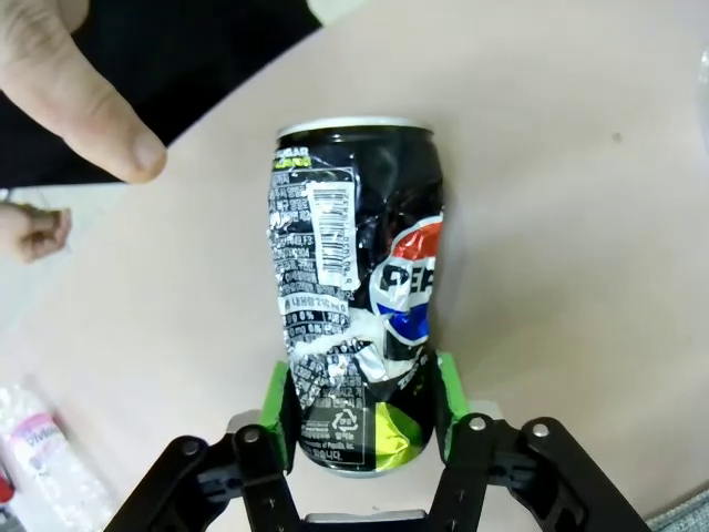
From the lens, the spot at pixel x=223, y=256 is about 0.180 meters away.
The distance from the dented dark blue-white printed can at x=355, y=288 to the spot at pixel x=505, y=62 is 0.101 meters.
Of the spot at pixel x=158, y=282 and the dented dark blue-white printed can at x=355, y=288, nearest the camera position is the dented dark blue-white printed can at x=355, y=288.
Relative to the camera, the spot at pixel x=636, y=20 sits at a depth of 0.107 meters.
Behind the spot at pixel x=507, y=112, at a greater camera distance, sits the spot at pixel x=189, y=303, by 0.059 meters.
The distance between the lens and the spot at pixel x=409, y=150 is 0.110 meters.
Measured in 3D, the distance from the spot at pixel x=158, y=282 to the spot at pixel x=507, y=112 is 0.181 meters.
